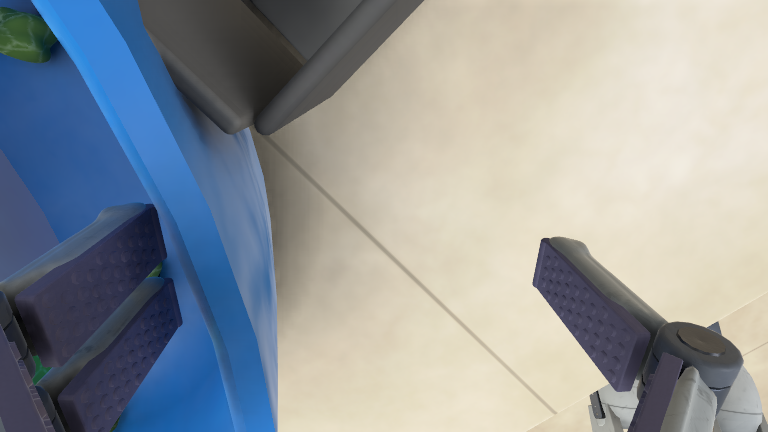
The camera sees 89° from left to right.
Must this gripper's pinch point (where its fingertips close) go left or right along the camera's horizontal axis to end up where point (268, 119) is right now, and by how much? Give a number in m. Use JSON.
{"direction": "left", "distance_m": 0.023}

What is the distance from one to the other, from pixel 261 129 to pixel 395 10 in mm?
51

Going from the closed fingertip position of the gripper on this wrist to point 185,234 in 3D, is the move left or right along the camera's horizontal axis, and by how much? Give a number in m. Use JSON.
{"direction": "left", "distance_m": 0.034}

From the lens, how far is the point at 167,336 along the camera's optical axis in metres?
0.124

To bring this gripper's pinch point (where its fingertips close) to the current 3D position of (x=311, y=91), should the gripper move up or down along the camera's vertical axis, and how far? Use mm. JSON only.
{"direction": "up", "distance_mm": 49}

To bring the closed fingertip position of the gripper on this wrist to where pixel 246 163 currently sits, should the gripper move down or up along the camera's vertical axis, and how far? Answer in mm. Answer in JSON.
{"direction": "up", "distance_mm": 37}

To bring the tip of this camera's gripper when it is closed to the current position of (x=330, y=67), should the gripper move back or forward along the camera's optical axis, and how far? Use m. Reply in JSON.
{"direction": "back", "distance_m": 0.029}

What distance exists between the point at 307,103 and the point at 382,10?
3.9 cm

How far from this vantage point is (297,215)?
0.998 ft

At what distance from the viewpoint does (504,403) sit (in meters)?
0.369

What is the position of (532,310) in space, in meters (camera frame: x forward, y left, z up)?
(0.330, -0.124, -0.079)

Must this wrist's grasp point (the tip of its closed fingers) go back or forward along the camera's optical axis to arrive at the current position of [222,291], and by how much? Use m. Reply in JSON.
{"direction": "back", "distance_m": 0.039}

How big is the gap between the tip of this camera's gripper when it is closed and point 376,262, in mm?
187

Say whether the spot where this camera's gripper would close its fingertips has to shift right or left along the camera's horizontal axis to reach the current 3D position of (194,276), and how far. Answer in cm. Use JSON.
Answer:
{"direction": "left", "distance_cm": 3.5}

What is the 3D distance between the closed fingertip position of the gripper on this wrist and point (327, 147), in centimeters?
16.8

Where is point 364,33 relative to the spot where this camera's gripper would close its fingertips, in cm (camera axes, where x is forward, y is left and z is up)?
(-3.2, -0.4, 6.2)

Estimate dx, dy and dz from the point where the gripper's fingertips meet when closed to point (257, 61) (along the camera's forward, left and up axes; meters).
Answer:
(0.014, 0.038, 0.073)

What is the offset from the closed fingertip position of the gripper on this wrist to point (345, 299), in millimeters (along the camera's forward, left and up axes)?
(200, 24, -54)

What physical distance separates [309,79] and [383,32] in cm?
5.5

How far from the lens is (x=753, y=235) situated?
11.73 inches
